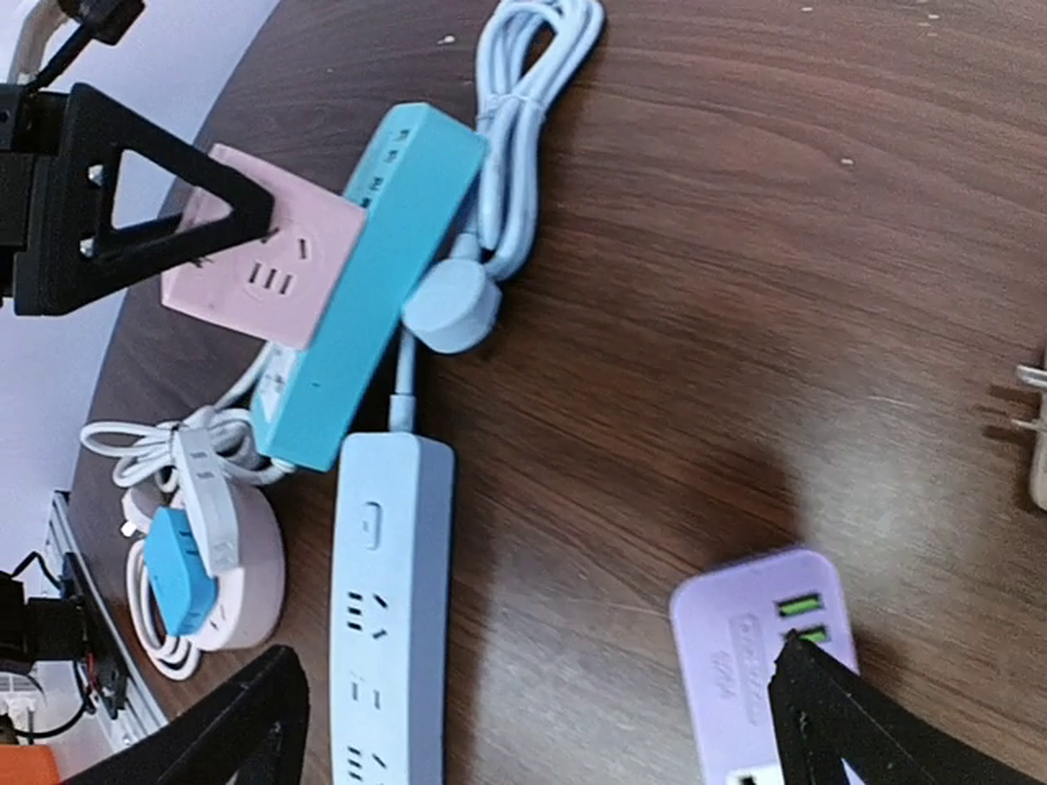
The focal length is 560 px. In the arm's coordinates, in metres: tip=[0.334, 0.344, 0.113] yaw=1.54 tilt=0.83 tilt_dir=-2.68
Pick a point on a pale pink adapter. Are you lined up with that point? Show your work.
Pale pink adapter: at (267, 287)
Spot straight below the gripper: (672, 619)
Gap right in the picture ≈ -0.112 m
Gap up in the picture ≈ 0.116 m
Picture right, in the arm's axes = (cos(yaw), sin(yaw)) = (cos(1.54), sin(1.54)) = (0.031, 1.000)
Picture up, in the arm's axes = (-sin(yaw), cos(yaw)) = (-1.000, 0.031)
Move = gap right × picture right + gap up × picture up = -0.112 × (0.031, 1.000) + 0.116 × (-1.000, 0.031) = (-0.119, -0.108) m
Goal = tip + move = (0.334, 0.344) + (-0.119, -0.108) = (0.215, 0.236) m
Distance to move = √((-0.119)² + (-0.108)²) = 0.161 m
Lined up (within 0.02 m)? 0.161 ≥ 0.02, so no
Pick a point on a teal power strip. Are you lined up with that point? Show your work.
Teal power strip: at (416, 172)
Spot straight below the gripper: (672, 619)
Gap right in the picture ≈ -0.067 m
Gap up in the picture ≈ 0.163 m
Picture right, in the arm's axes = (cos(yaw), sin(yaw)) = (cos(1.54), sin(1.54)) = (0.031, 1.000)
Picture up, in the arm's axes = (-sin(yaw), cos(yaw)) = (-1.000, 0.031)
Move = gap right × picture right + gap up × picture up = -0.067 × (0.031, 1.000) + 0.163 × (-1.000, 0.031) = (-0.165, -0.062) m
Goal = tip + move = (0.334, 0.344) + (-0.165, -0.062) = (0.169, 0.282) m
Distance to move = √((-0.165)² + (-0.062)²) = 0.176 m
Lined up (within 0.02 m)? 0.176 ≥ 0.02, so no
